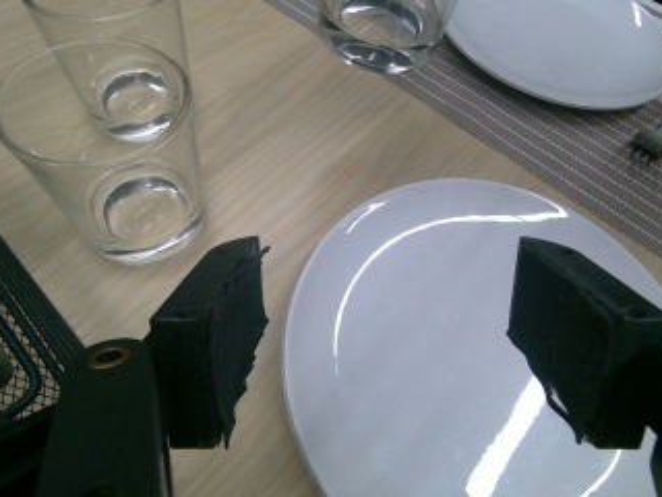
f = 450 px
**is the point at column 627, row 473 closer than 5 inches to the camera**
No.

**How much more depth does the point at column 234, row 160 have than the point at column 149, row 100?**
2.5 inches.

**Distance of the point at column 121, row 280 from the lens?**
9.3 inches.

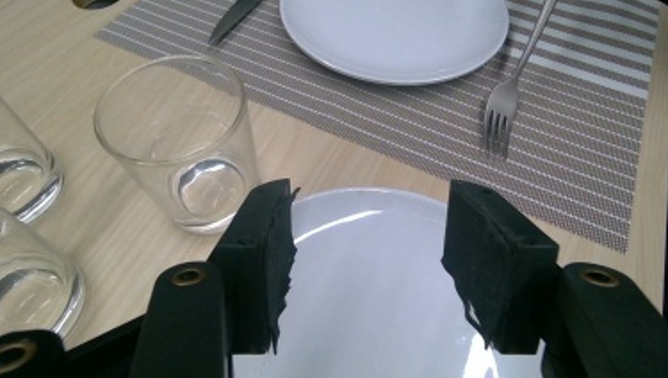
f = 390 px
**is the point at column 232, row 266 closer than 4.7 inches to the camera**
Yes.

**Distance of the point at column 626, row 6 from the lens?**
14.8 inches.

